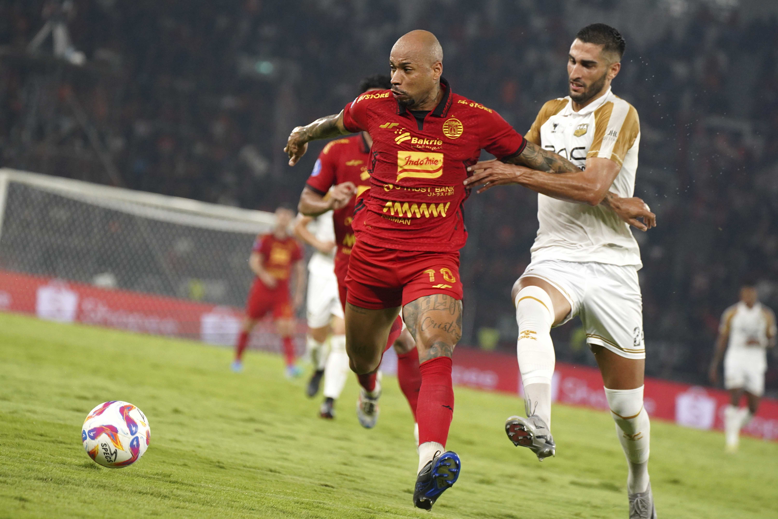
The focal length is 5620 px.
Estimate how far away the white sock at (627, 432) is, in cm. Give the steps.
Edge pixels: (624, 389), (642, 492)
Physical size ≈ 37.2 cm
Size in pixels = sqrt((642 - 624)^2 + (492 - 389)^2) = 105 px
Depth = focal length * physical size / size in pixels = 5620 * 37.2 / 105 = 1991.1 cm
